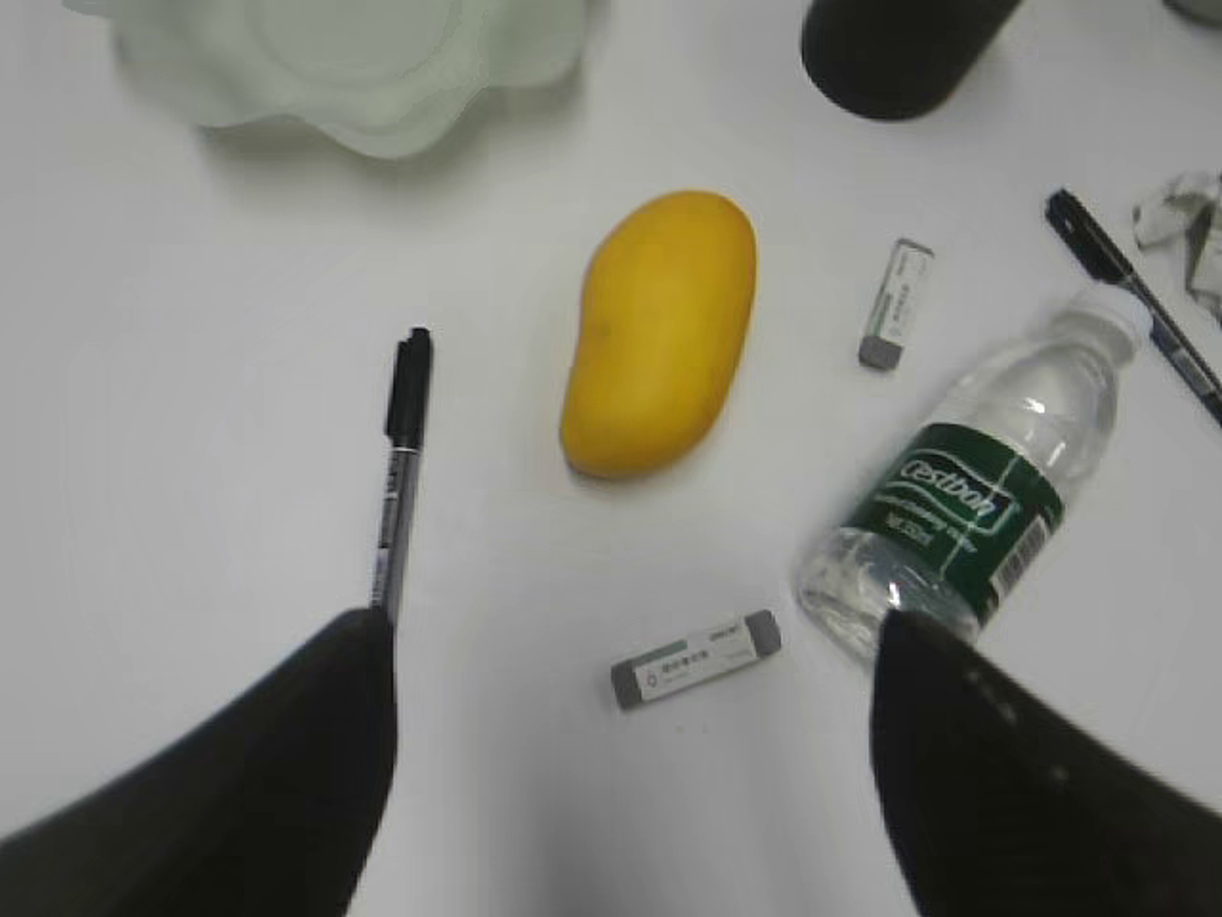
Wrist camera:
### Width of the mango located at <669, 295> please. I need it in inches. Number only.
2.3

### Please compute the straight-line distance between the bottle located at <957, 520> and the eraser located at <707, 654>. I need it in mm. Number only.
101

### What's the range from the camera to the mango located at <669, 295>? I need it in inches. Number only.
12.5

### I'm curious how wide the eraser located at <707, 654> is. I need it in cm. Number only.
1.7

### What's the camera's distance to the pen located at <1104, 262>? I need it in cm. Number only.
40.4

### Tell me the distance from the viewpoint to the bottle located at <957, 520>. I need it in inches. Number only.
11.9

